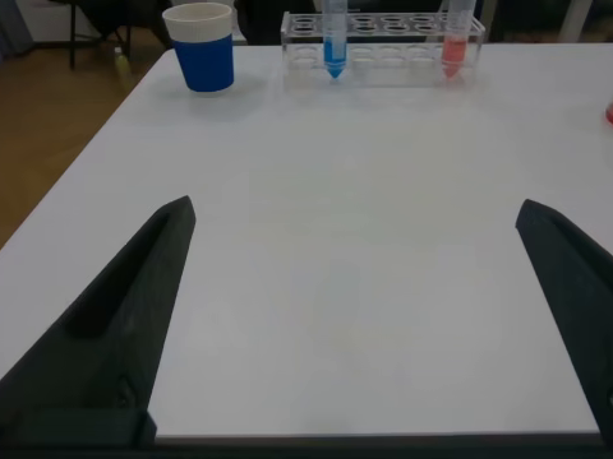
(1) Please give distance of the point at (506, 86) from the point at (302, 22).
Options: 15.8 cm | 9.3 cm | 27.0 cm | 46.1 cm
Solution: 27.0 cm
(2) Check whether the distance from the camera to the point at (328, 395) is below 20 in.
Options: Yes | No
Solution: Yes
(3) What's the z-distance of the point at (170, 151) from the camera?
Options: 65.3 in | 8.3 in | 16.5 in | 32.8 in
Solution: 16.5 in
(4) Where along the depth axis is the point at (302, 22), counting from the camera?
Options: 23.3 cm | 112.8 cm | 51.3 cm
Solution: 51.3 cm
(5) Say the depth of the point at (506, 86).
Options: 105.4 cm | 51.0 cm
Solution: 51.0 cm
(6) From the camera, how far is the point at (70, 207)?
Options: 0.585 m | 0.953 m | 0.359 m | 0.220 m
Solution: 0.359 m
